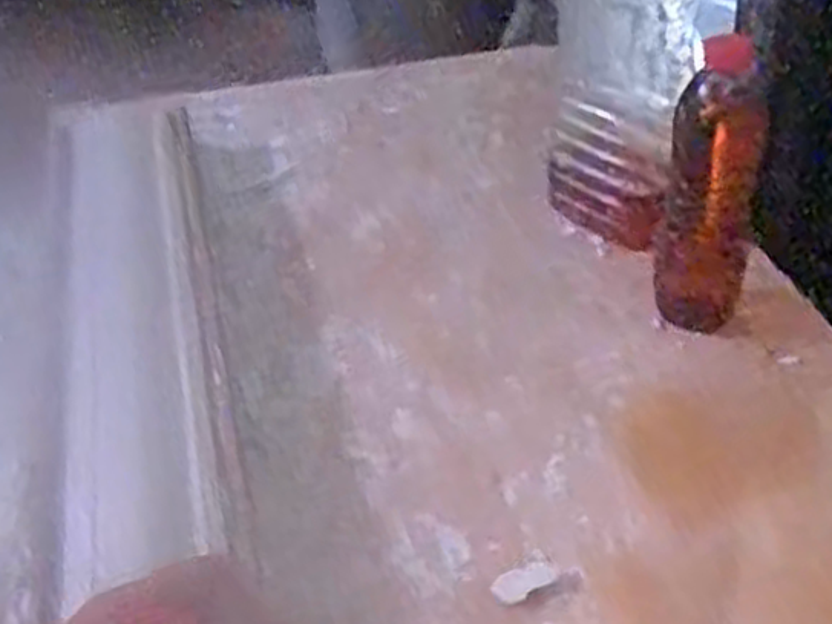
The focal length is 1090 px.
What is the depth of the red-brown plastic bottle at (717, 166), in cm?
78.1
